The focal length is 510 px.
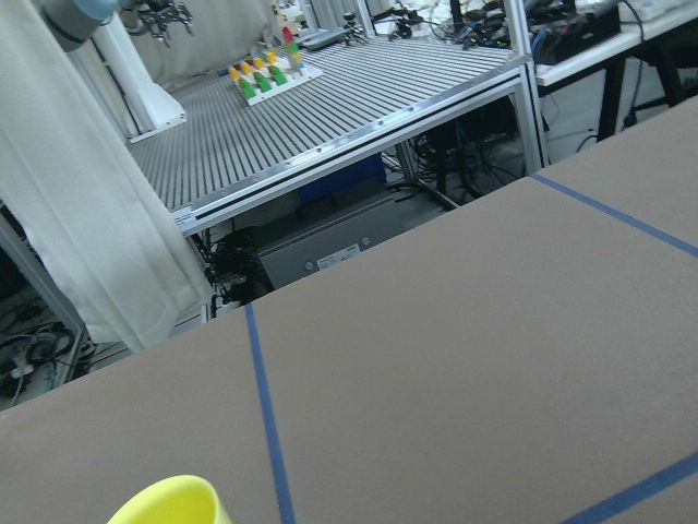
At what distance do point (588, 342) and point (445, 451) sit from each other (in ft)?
0.478

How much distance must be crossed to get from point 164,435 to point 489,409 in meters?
0.303

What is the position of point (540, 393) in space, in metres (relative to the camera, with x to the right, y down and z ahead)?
(0.142, 0.096, 0.377)

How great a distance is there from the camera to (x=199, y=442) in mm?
456

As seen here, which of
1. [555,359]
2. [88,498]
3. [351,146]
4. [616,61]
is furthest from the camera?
[616,61]

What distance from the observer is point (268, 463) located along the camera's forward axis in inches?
16.13

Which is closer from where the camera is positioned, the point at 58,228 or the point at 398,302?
the point at 398,302

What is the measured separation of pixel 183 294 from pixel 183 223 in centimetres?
17.2

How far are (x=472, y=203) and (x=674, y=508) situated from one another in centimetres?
42.6

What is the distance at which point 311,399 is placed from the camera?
454 millimetres

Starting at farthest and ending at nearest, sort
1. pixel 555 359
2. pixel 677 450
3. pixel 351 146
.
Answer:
pixel 351 146 > pixel 555 359 > pixel 677 450

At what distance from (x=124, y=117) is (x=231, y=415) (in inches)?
77.40

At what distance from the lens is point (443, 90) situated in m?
1.227

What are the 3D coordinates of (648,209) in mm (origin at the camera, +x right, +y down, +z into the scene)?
(305, -57, 517)

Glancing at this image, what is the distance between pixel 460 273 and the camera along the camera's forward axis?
53.6cm

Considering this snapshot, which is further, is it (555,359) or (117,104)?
(117,104)

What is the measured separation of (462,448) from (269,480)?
0.151 m

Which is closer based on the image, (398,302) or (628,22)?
(398,302)

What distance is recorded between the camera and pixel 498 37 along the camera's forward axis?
57.55 inches

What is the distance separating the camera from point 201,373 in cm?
54.0

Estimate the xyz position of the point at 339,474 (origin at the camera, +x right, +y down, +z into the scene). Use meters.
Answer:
(-0.007, 0.156, 0.377)

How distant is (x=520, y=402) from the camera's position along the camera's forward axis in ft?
1.236

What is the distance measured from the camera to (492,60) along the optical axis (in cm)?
129.0
